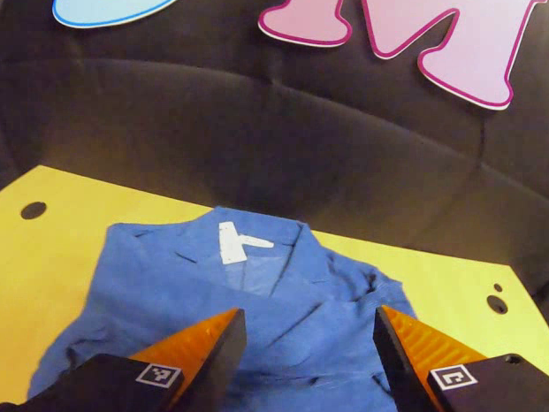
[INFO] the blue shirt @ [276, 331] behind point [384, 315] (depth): 19cm.
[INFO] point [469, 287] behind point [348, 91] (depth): 10cm.
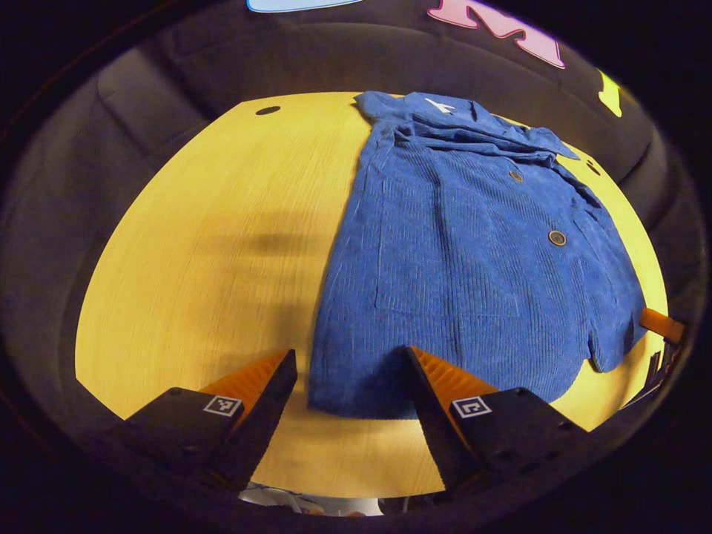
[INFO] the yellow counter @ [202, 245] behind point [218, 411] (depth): 13cm.
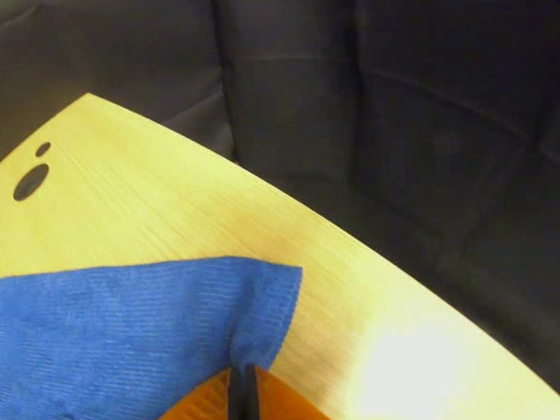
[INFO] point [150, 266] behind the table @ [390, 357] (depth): 4cm.
